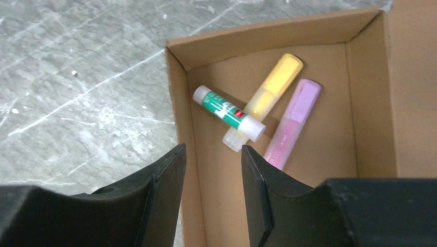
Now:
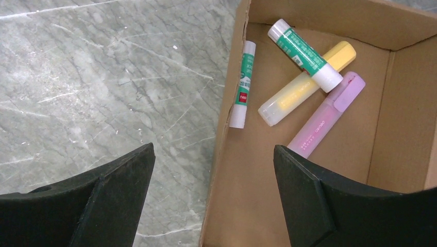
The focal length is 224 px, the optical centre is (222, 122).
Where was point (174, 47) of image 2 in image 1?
[144, 107]
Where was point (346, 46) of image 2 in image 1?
[286, 59]
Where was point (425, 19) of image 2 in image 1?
[342, 18]
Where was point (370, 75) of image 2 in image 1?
[329, 74]
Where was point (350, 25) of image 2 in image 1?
[282, 40]
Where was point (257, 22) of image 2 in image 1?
[200, 65]
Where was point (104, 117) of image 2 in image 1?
[110, 174]
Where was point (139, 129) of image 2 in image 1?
hidden
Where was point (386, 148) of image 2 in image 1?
[363, 143]
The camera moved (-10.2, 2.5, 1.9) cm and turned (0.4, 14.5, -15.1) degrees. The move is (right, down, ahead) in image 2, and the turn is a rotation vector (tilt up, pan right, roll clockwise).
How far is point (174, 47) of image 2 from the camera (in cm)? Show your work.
In image 1: (144, 107)
Lens distortion: small
With the camera's turn undone = (144, 107) rotated by (-0.4, -14.5, 15.1) degrees = (81, 76)
Disparity in x = 81 - 174 = -93 px
Pixels from centre = 81 - 222 = -141 px
Depth = (focal length · move right - pixels from centre · move ahead) / disparity = (224 · (-10.2) - (-141) · 1.9) / (-93) = (-2284.8 - (-267.9)) / (-93) = -2016.9 / (-93) = 21.7 cm
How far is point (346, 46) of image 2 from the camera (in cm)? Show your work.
In image 1: (286, 59)
Lens distortion: small
With the camera's turn undone = (286, 59) rotated by (-0.4, -14.5, 15.1) degrees = (241, 74)
Disparity in x = 241 - 346 = -105 px
Pixels from centre = 241 - 222 = 19 px
Depth = (focal length · move right - pixels from centre · move ahead) / disparity = (224 · (-10.2) - 19 · 1.9) / (-105) = (-2284.8 - 36.1) / (-105) = -2320.9 / (-105) = 22.1 cm
